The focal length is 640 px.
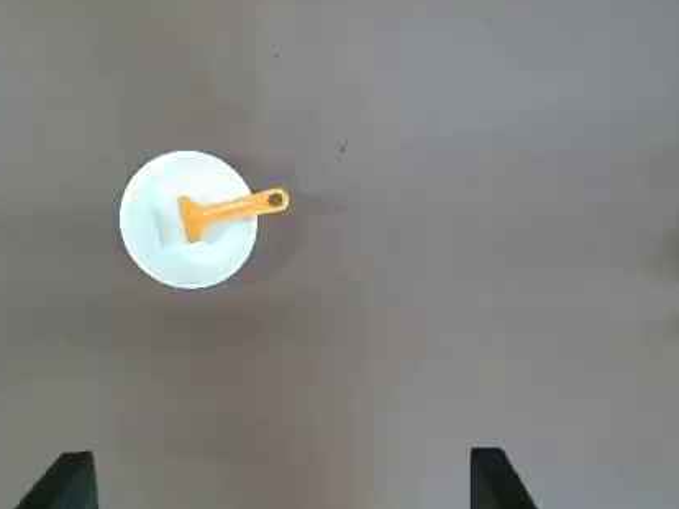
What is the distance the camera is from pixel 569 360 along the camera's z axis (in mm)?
617

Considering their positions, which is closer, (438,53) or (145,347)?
(438,53)

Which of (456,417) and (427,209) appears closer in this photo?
(427,209)

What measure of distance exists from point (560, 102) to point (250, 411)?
0.411 meters

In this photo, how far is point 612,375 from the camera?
24.41 inches

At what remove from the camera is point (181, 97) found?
56.8 centimetres

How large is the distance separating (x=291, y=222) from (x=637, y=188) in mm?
320

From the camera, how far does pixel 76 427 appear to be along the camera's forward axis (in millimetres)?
626

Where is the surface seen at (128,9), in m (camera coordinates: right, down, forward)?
(-0.188, -0.219, 0.552)

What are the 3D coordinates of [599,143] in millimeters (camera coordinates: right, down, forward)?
(236, -101, 578)

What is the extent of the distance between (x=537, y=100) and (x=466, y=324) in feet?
0.708

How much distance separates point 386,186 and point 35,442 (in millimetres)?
429

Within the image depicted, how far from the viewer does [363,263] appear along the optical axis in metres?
0.598

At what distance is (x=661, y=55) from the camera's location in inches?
22.17

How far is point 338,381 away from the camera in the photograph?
2.033ft

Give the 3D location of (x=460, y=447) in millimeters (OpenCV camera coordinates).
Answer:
(118, 189, 633)

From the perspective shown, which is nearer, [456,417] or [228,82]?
[228,82]

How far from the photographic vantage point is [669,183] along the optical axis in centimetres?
58.5

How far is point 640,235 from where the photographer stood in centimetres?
59.5

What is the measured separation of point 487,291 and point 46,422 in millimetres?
449

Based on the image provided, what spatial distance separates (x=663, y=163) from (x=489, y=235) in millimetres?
170
